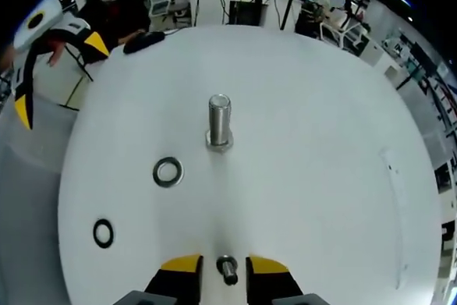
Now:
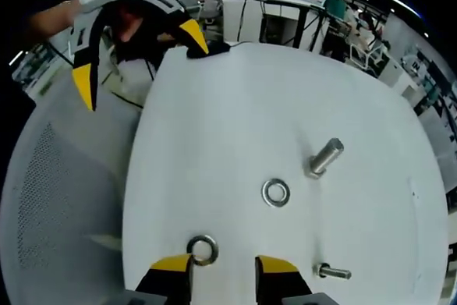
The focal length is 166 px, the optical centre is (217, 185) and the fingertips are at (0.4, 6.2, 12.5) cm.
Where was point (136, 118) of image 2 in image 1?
[72, 121]
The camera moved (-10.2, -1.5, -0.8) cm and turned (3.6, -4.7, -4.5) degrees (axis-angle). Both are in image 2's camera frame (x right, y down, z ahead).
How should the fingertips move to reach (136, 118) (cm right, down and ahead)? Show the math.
Match in image 1: (72, 121)
Lens distortion: too large to triangulate
Estimated depth: about 25.2 cm
Right of the camera: about -14.4 cm
Down from the camera: about -11.9 cm
From the fingertips = (right, down, depth) - fingertips = (-14.4, -11.9, 25.2) - (0.4, 6.2, 12.5) = (-14.8, -18.1, 12.7) cm
Is that point where the fingertips would close? no
